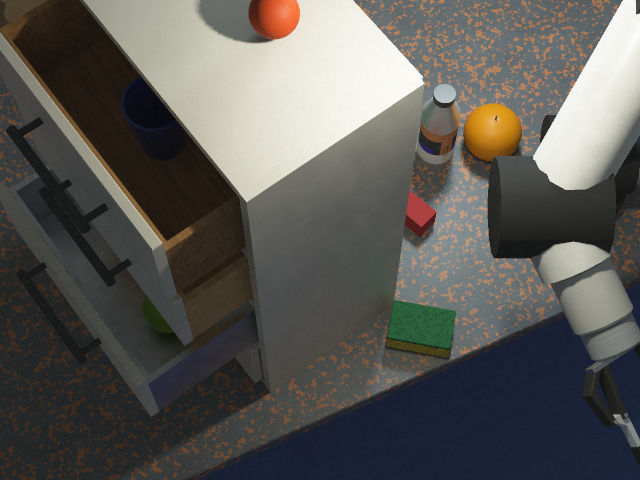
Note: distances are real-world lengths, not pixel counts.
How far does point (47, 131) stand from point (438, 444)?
49.36 inches

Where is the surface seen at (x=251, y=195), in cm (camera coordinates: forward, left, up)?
(117.1, 6.3, 4.1)

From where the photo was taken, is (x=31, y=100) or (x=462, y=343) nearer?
(x=31, y=100)

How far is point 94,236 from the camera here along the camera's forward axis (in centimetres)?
162.7

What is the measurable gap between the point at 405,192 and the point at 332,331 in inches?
12.13

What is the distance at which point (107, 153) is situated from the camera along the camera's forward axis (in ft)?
4.427

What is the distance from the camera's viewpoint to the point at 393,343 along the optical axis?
171.6cm

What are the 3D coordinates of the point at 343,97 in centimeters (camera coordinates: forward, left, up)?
(121.4, -2.3, 13.6)

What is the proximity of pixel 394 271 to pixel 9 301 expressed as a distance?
0.544m

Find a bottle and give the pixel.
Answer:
(438, 128)

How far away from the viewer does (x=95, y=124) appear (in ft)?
4.474

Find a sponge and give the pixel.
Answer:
[421,328]

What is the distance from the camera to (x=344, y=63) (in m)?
1.229

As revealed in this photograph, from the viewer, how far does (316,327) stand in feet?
5.283

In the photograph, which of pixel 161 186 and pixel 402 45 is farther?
pixel 402 45

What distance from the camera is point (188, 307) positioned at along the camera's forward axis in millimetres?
1338

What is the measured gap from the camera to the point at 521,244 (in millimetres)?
1298

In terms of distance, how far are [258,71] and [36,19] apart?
10.00 inches

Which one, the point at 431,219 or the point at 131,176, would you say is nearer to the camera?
the point at 131,176
